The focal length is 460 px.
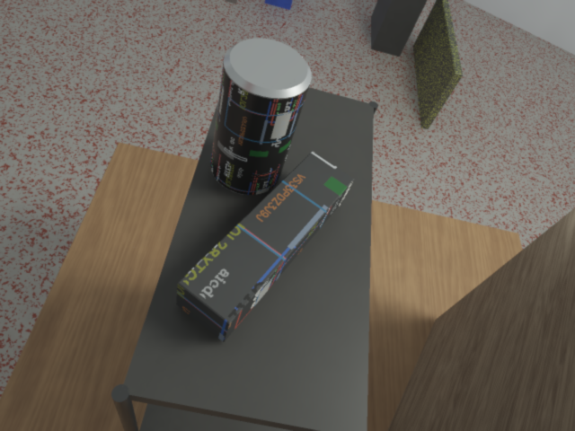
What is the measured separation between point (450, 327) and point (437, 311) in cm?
16.7

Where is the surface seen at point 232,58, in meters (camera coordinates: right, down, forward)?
(-0.040, -0.112, 0.328)

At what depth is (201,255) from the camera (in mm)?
370

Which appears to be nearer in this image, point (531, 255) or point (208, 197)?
point (208, 197)

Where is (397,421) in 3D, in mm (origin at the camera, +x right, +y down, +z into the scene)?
(219, 410, 910)

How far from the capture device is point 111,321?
3.080 feet

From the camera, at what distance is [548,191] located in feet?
7.964

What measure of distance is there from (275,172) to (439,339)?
2.410ft

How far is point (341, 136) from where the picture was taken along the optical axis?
1.600ft

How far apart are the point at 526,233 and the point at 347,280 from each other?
213.4cm

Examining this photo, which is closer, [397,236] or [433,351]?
[433,351]

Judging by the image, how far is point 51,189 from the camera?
178.3cm

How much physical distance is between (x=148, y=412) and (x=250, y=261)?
25.5 cm

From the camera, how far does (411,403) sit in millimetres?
900

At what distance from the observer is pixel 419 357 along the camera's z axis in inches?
40.99

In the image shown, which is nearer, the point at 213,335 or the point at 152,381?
the point at 152,381

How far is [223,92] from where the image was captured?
13.37 inches

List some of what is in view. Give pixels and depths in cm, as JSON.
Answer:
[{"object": "box", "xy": [261, 246], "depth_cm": 34.4}, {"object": "can", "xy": [257, 113], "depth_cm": 33.1}]
